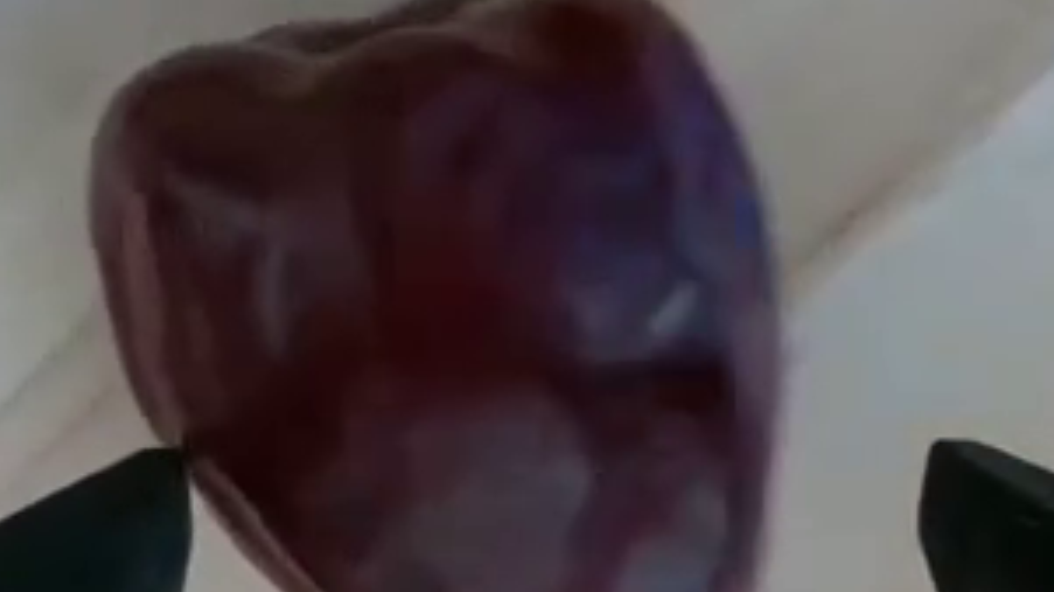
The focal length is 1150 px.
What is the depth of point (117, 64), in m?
0.148
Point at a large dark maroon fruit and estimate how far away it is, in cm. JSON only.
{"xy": [432, 243], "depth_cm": 9.5}
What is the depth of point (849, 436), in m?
0.171
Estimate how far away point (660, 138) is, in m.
0.102
